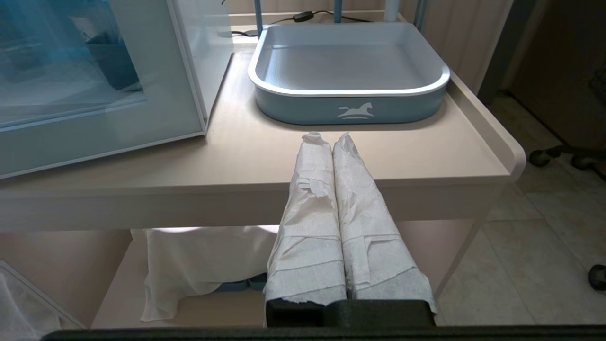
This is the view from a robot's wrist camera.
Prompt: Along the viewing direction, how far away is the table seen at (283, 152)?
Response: ~46 centimeters

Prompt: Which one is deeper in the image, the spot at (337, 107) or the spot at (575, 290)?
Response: the spot at (575, 290)

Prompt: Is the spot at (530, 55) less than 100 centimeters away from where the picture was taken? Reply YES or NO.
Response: NO

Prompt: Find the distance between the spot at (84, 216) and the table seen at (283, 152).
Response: ~31 centimeters

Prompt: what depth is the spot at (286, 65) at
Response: ~68 centimeters

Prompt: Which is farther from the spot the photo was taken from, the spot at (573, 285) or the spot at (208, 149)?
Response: the spot at (573, 285)

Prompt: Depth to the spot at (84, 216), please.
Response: ~45 centimeters

